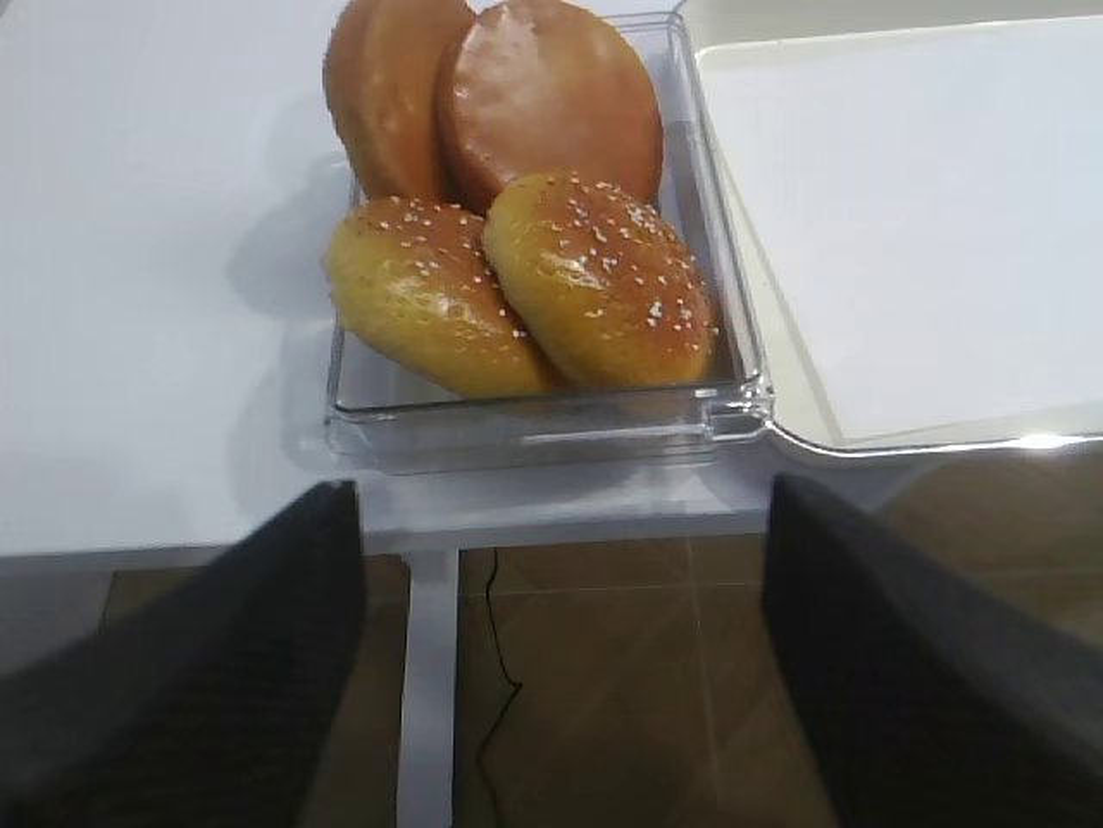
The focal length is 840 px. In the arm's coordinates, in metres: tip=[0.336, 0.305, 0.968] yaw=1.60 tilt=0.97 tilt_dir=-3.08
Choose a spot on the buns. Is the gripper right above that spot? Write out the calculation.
Buns: pixel (519, 259)
Going straight down, the gripper lands at: (579, 756)
Error right in the picture: about -0.012 m
Error up in the picture: about 0.121 m
Picture right, in the arm's axes = (cos(yaw), sin(yaw)) = (cos(1.60), sin(1.60)) = (-0.029, 1.000)
Picture up, in the arm's axes = (-sin(yaw), cos(yaw)) = (-1.000, -0.029)
Move = error right * picture right + error up * picture up = -0.012 * (-0.029, 1.000) + 0.121 * (-1.000, -0.029) = (-0.121, -0.016) m
Goal = tip + move = (0.336, 0.305) + (-0.121, -0.016) = (0.215, 0.289) m
Length of the move = sqrt((-0.121)^2 + (-0.016)^2) = 0.122 m
Lined up (within 0.02 m)? 0.122 >= 0.02, so no
